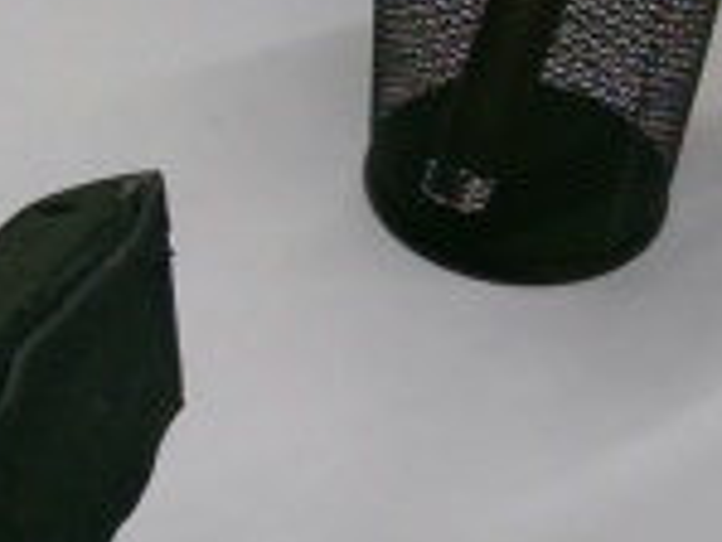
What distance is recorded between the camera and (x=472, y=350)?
0.245m

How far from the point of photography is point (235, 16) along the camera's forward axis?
346 millimetres

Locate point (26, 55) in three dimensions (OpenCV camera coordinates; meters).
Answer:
(-0.098, -0.065, 0.329)

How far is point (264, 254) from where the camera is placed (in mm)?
267

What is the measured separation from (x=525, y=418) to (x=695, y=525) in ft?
0.140

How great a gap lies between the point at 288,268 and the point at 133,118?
7.6cm

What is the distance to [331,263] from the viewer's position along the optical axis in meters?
0.265

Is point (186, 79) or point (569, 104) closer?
point (569, 104)

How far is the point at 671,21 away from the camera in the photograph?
0.212 m

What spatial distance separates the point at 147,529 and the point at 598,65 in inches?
5.11

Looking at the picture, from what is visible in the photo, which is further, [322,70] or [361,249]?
[322,70]

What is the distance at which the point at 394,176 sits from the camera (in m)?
0.263

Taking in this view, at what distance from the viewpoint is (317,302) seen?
256mm

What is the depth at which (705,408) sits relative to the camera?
23.2cm

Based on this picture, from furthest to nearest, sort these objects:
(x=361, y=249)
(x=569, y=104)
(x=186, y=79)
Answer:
(x=186, y=79) > (x=361, y=249) > (x=569, y=104)

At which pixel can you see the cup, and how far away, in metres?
(564, 16), 0.208 metres

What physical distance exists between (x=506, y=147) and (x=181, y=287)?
0.085 m

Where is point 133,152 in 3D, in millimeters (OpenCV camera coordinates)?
(-60, -33, 297)
